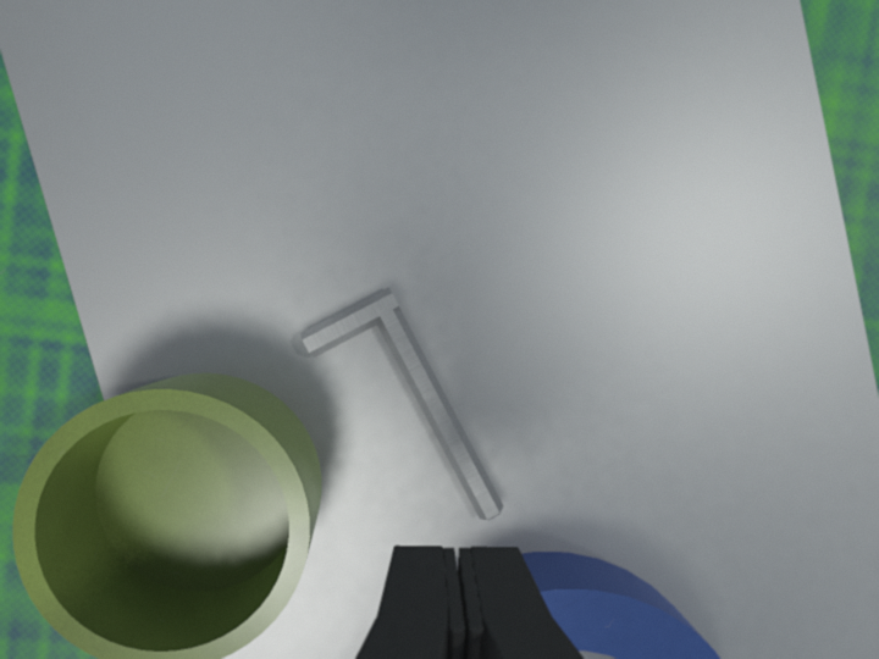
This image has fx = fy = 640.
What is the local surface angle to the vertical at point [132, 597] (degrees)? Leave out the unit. 1
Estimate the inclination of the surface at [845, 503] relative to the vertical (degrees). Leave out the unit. 90
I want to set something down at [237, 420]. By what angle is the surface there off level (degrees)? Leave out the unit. 0
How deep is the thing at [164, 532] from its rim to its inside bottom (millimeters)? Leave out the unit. 29
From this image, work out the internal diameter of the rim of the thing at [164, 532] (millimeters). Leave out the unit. 56
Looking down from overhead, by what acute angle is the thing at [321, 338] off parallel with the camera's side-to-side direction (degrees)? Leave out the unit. 63
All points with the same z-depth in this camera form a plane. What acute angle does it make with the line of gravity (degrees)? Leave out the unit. 84
